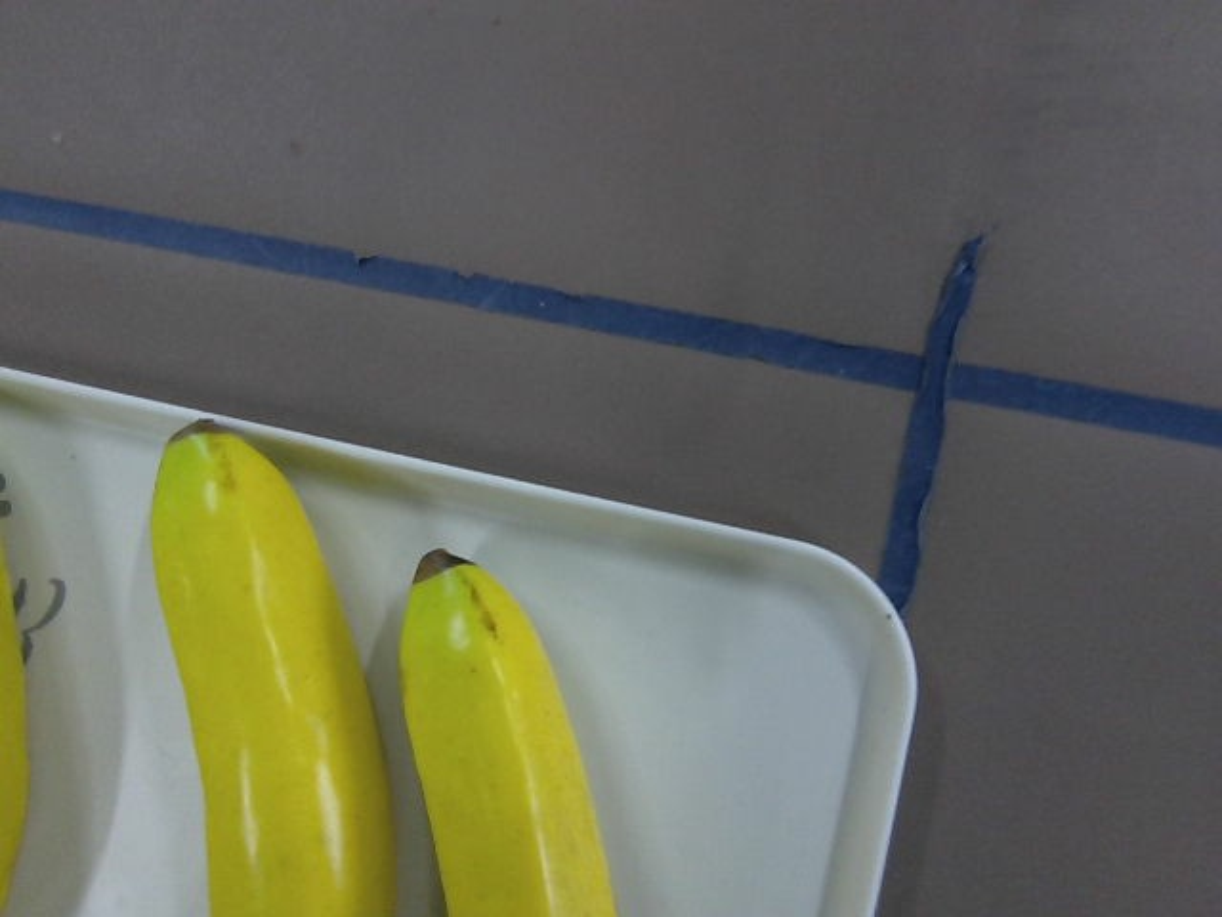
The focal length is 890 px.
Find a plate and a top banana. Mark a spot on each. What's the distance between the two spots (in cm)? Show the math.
Plate: at (736, 673), depth: about 22.7 cm
Top banana: at (270, 667), depth: about 21.0 cm
Gap across the image: about 11.3 cm
Depth gap = 22.7 - 21.0 = 1.7 cm
Distance = sqrt(gap across the image^2 + depth gap^2) = sqrt(11.3^2 + 1.7^2) = 11.4 cm
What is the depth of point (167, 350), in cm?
26.3
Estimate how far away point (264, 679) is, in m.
0.21
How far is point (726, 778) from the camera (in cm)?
22.4
